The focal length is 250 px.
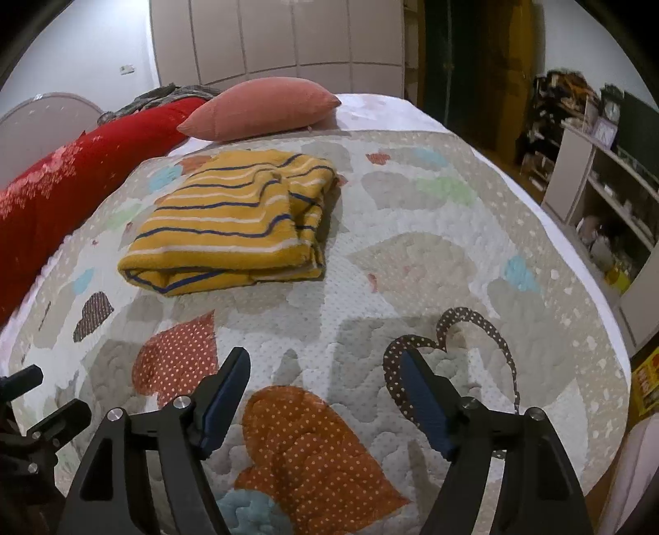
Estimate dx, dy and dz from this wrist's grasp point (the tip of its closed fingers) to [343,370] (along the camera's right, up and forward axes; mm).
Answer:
(11, -22, 34)

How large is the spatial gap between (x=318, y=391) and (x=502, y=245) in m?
0.247

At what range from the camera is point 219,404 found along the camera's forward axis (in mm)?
78

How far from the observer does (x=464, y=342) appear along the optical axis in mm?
166

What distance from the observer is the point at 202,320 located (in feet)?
0.636

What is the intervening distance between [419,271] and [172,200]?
0.861 feet

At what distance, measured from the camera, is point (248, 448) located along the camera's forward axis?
0.128 m

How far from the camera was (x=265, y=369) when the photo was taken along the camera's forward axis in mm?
165

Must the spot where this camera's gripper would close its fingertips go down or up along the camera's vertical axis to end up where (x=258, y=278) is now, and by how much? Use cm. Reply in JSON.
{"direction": "up", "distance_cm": 4.1}

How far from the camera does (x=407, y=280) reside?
0.211m

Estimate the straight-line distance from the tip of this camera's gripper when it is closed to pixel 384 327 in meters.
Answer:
0.069

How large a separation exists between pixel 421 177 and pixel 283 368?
13.05 inches

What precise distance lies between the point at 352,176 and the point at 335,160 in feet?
0.233

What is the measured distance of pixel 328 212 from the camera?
0.947 feet

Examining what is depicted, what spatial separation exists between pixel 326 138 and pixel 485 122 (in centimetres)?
273.6

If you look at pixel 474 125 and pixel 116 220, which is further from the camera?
pixel 474 125

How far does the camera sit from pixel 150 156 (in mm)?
566

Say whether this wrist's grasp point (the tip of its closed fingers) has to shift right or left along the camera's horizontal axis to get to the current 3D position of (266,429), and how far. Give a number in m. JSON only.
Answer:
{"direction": "left", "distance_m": 0.038}

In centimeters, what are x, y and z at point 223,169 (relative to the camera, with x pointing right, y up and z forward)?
(-12.1, 13.5, 26.3)

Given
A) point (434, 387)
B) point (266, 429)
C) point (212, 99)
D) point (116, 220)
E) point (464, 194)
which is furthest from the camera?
point (212, 99)

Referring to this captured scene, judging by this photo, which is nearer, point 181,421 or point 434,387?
point 181,421

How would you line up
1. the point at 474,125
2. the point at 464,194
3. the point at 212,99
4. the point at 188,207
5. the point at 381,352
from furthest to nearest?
the point at 474,125 → the point at 212,99 → the point at 464,194 → the point at 188,207 → the point at 381,352

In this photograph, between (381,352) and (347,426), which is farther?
(381,352)

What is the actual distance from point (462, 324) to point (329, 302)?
108mm

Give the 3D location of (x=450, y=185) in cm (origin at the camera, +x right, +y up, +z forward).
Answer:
(18.6, 14.5, 32.2)

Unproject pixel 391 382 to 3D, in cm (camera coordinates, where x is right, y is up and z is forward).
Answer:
(4.4, -6.6, 15.4)

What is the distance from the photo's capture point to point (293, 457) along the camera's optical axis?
0.411ft
